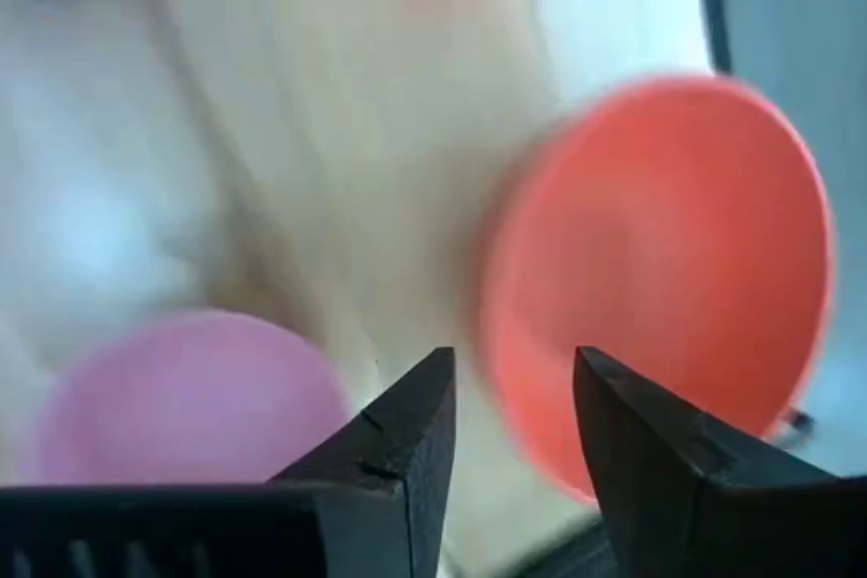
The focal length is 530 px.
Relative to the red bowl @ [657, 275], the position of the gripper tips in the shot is lower.
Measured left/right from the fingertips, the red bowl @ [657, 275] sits 7 cm to the right.
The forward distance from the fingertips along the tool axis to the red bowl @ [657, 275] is 14 cm.
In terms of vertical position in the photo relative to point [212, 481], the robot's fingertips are further up.
